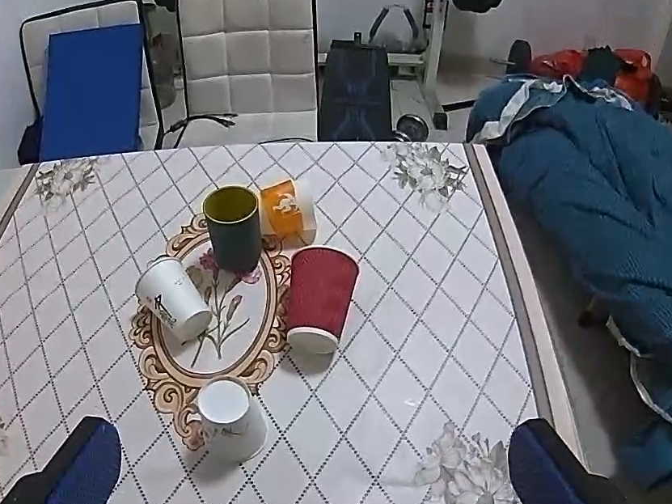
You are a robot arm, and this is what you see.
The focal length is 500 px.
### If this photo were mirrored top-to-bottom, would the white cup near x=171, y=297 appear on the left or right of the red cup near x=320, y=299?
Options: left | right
left

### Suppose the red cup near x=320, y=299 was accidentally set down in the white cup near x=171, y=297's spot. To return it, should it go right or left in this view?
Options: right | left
right

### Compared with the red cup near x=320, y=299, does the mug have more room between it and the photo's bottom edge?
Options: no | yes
no

